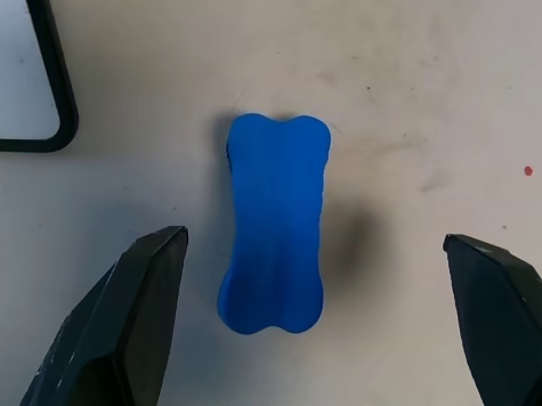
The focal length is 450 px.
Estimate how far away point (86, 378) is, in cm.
7.2
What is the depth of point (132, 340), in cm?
8.0
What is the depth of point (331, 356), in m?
0.146
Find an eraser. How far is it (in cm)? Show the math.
Position in the image: (276, 220)
Edge pixels: (269, 326), (279, 120)
Apparent span = sqrt((279 - 269)^2 + (326 - 120)^2) = 206 px
Real span ≈ 6.3 cm
Depth = focal length * real span / apparent span = 450 * 6.3 / 206 = 13.8 cm
